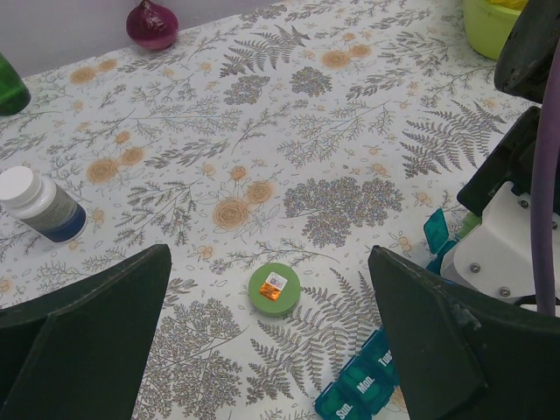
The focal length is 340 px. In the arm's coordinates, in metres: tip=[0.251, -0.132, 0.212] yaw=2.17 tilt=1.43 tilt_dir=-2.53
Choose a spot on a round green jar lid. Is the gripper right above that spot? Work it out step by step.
Round green jar lid: pixel (271, 308)
Where the gripper would land: (281, 343)
Offset right in the image ≈ -0.008 m
Offset up in the image ≈ 0.027 m
Image right, in the arm's axes = (cos(yaw), sin(yaw)) = (cos(2.17), sin(2.17)) = (-0.564, 0.826)
Image up, in the arm's axes = (-sin(yaw), cos(yaw)) = (-0.826, -0.564)
Move = offset right * image right + offset up * image up = -0.008 * (-0.564, 0.826) + 0.027 * (-0.826, -0.564) = (-0.018, -0.022) m
New position = tip + move = (0.251, -0.132) + (-0.018, -0.022) = (0.233, -0.154) m
Distance to move = sqrt((-0.018)^2 + (-0.022)^2) = 0.028 m
Lined up (within 0.02 m)? 0.028 >= 0.02, so no
